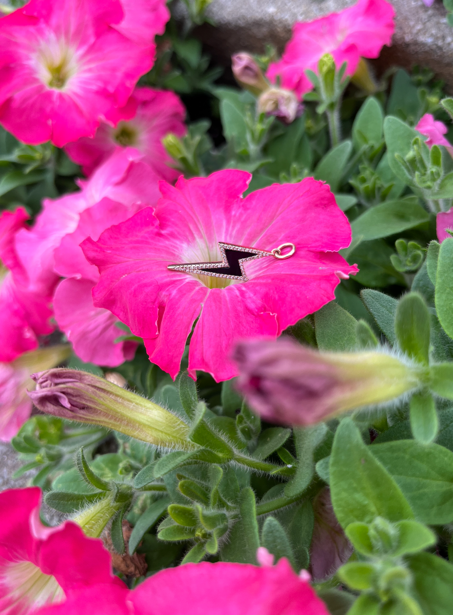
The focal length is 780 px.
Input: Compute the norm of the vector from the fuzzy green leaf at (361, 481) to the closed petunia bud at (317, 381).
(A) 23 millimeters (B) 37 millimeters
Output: (B) 37 millimeters
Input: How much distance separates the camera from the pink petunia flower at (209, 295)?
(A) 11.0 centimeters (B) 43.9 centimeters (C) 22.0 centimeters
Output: (C) 22.0 centimeters
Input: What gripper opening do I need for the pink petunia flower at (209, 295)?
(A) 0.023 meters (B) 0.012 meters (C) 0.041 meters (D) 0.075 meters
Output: (D) 0.075 meters
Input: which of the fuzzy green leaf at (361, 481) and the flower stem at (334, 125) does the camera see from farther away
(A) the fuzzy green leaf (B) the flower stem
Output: (B) the flower stem
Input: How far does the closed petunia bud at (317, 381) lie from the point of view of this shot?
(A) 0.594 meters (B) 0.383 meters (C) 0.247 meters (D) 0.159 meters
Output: (D) 0.159 meters
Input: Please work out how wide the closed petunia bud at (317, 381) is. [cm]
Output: 1.4 centimeters
